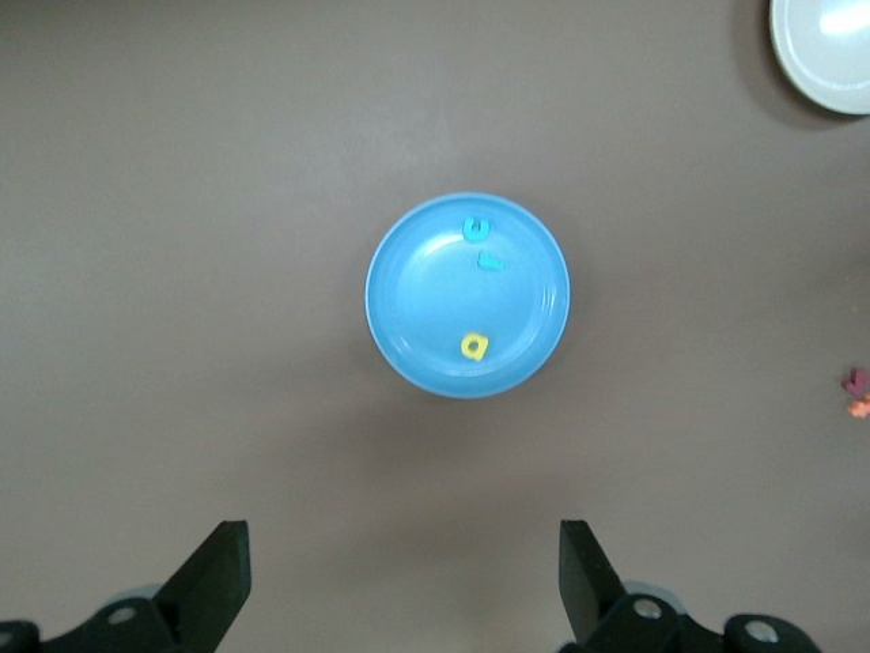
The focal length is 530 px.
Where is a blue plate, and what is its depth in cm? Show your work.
Pixel: (466, 285)
Opposite edges: (467, 193), (467, 397)
Apparent span = 397 − 193 = 204 px
Physical span ≈ 19.9 cm
Distance from the camera = focal length × physical span / apparent span = 530 × 19.9 / 204 = 51.7 cm
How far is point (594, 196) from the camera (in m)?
0.52
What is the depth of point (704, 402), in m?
0.57
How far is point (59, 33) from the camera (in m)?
0.46
